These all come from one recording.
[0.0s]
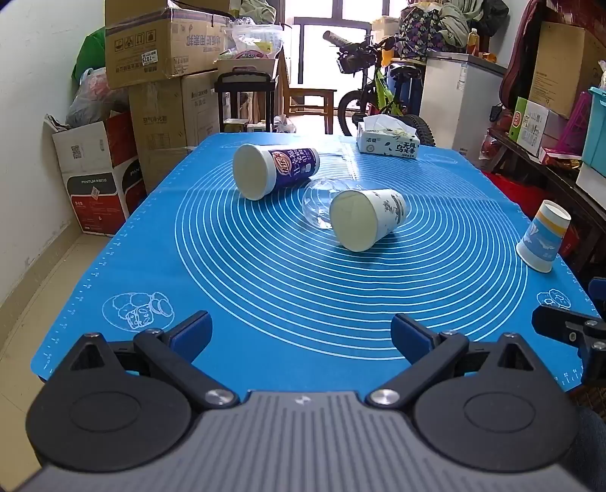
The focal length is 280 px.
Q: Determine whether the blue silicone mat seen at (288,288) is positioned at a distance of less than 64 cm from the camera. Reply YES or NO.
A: YES
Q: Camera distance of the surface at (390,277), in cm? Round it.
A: 29
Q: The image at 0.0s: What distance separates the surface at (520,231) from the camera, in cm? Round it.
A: 38
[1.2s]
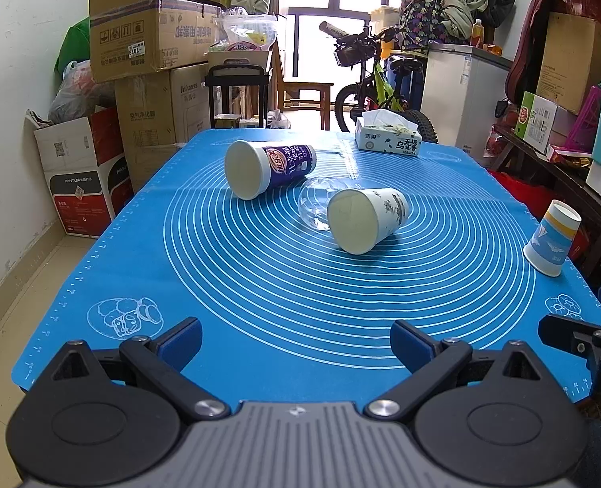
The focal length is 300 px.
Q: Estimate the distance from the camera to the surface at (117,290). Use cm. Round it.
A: 26
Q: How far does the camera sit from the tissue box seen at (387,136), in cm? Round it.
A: 57
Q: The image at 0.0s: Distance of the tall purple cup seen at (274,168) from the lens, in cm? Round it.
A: 37
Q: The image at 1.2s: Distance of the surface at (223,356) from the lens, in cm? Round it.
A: 21
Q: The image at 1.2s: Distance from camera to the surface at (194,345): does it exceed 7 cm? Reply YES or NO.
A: YES
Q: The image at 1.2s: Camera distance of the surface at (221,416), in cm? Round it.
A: 6
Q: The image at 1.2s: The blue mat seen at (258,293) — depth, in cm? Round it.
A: 27
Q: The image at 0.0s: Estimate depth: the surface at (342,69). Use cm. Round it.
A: 138
